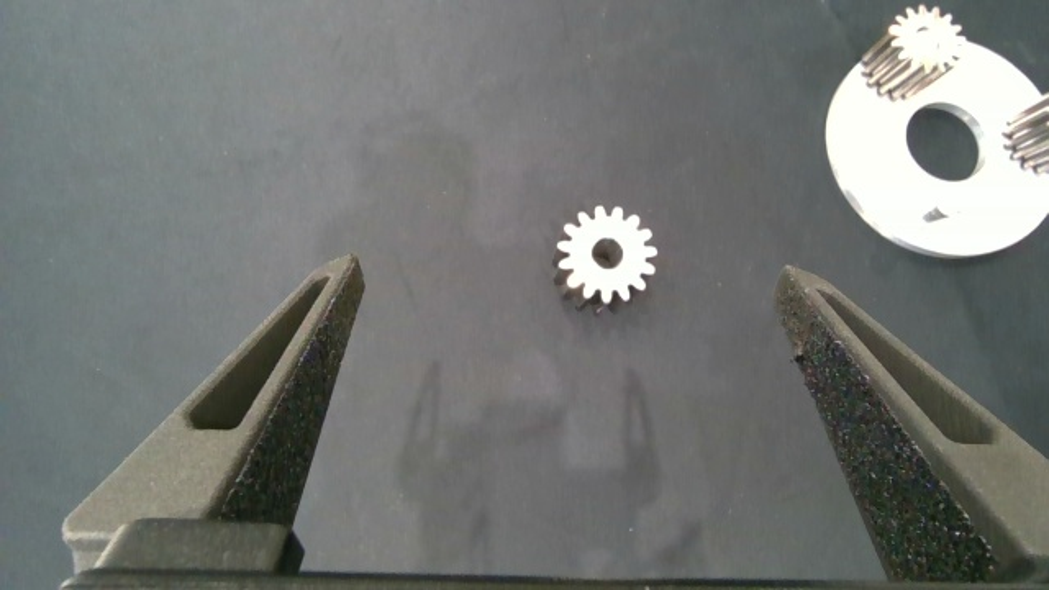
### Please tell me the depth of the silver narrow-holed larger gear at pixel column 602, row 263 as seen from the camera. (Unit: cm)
28.6 centimeters.

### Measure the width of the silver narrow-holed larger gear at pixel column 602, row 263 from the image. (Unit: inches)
1.8 inches.

